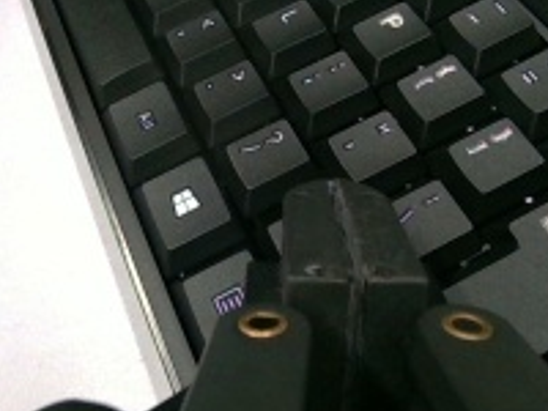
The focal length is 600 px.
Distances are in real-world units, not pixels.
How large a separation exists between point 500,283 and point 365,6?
0.072 metres

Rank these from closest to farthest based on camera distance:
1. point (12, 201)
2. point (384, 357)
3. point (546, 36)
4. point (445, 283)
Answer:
point (384, 357) → point (445, 283) → point (546, 36) → point (12, 201)

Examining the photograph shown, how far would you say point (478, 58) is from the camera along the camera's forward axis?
0.126m

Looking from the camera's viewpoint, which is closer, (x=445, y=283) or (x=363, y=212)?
(x=363, y=212)

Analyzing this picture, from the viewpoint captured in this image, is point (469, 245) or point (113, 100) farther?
point (113, 100)

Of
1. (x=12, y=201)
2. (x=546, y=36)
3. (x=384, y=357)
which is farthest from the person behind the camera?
(x=12, y=201)

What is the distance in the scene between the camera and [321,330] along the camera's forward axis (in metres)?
0.073

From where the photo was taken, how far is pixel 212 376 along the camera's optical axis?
0.061 metres

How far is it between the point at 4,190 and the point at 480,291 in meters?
0.116

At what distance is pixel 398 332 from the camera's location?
72 mm

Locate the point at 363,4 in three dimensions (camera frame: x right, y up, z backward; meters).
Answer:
(0.021, 0.047, -0.138)

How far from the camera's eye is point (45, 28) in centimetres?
15.9

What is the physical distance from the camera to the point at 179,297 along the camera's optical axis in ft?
0.378

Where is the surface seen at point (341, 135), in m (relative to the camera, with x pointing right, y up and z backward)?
(0.014, 0.014, -0.122)

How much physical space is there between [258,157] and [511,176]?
49 mm

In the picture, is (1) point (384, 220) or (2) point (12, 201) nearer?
(1) point (384, 220)

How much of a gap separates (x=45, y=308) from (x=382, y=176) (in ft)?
0.263

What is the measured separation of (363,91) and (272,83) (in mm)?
22

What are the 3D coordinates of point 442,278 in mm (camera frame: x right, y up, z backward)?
(30, -13, -108)

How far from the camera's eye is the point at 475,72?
12.7 centimetres

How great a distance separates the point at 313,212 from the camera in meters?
0.083

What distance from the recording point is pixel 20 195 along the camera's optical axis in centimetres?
15.0

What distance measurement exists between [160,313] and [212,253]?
0.60 inches
